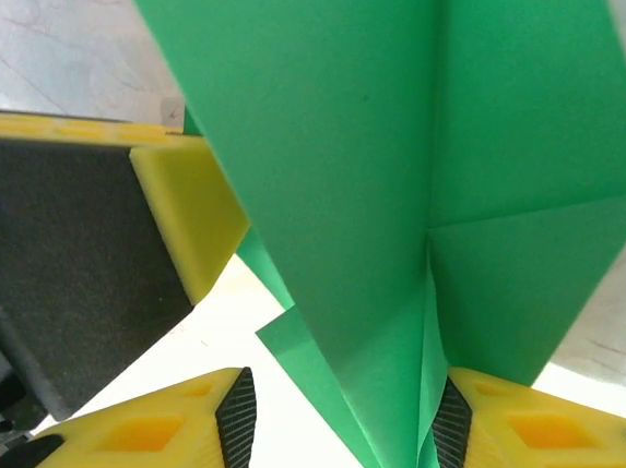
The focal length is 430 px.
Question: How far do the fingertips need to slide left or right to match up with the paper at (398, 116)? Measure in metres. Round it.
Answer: right by 0.01

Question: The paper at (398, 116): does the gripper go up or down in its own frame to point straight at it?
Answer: up

